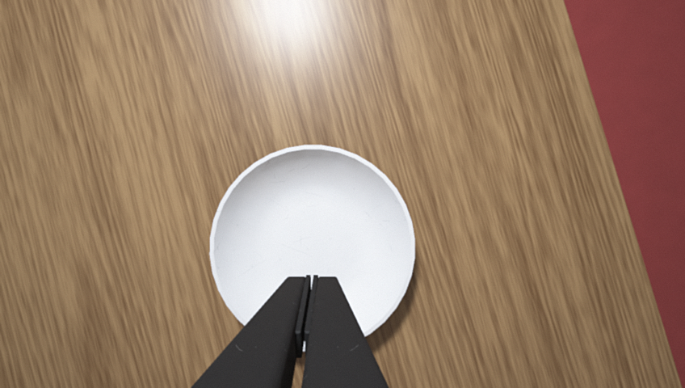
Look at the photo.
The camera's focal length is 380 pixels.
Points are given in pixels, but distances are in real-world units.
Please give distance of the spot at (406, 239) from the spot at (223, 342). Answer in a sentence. The estimated distance from the spot at (223, 342) to the spot at (406, 239) is 17.1 centimetres.
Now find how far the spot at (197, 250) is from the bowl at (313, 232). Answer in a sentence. The bowl at (313, 232) and the spot at (197, 250) sit about 9.7 centimetres from each other.
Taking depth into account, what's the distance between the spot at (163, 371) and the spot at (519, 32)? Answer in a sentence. Between the spot at (163, 371) and the spot at (519, 32), the distance is 40.3 centimetres.
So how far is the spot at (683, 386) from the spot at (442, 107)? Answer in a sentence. The real-world distance between the spot at (683, 386) and the spot at (442, 107) is approximately 130.4 centimetres.
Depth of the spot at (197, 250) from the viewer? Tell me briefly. The spot at (197, 250) sits 31.4 centimetres from the camera.
